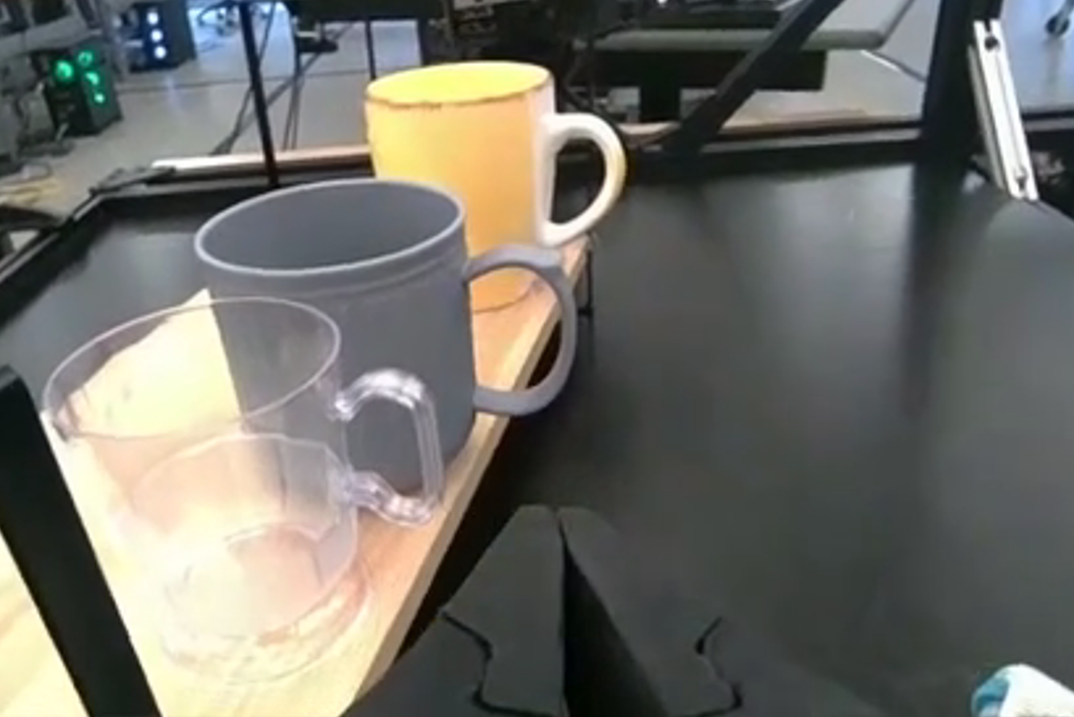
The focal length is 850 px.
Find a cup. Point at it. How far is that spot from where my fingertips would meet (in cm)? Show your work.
Where the fingertips would meet: pixel (558, 553), depth ≈ 11.0 cm
Cup: pixel (468, 135), depth ≈ 37.9 cm
Forward = object depth − fingertip depth = 37.9 − 11.0 = 26.9 cm
Right of the fingertips ≈ -1.5 cm
Down from the fingertips ≈ -13.9 cm
Straight-line distance = √(forward² + right² + down²) = √(26.9² + (-1.5)² + (-13.9)²) = 30.3 cm
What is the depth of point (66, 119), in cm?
452.8
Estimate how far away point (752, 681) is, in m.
0.063
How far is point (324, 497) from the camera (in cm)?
22.3
